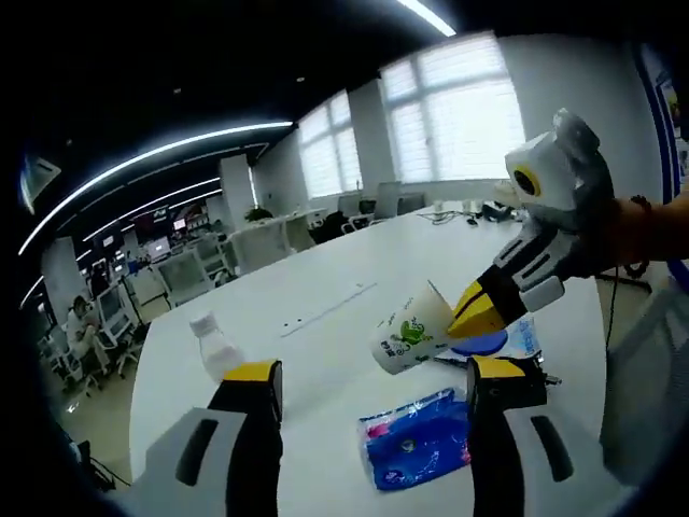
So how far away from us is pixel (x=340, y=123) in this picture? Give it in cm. 322.3
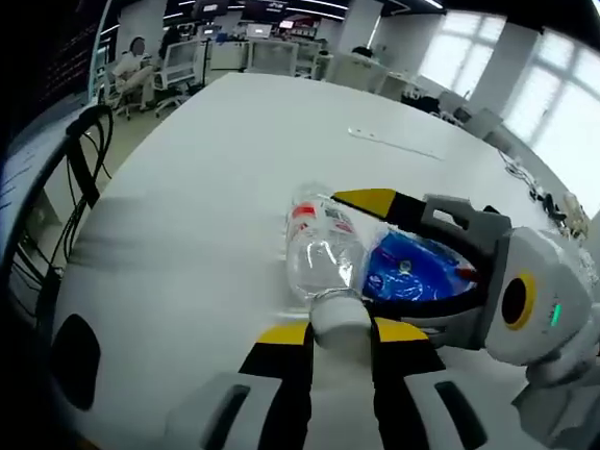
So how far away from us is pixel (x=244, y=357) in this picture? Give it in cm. 15.5
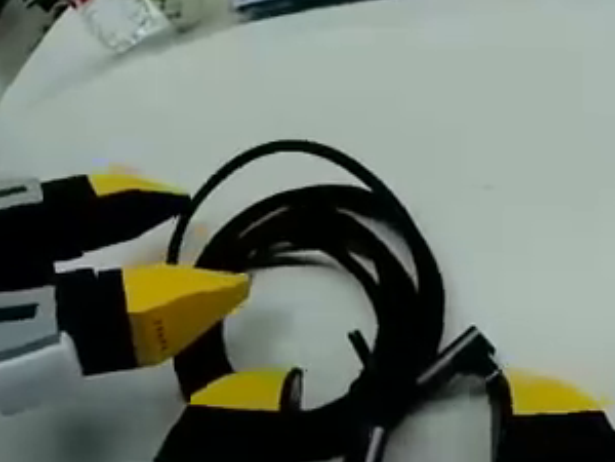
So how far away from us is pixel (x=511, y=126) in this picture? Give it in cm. 15.9
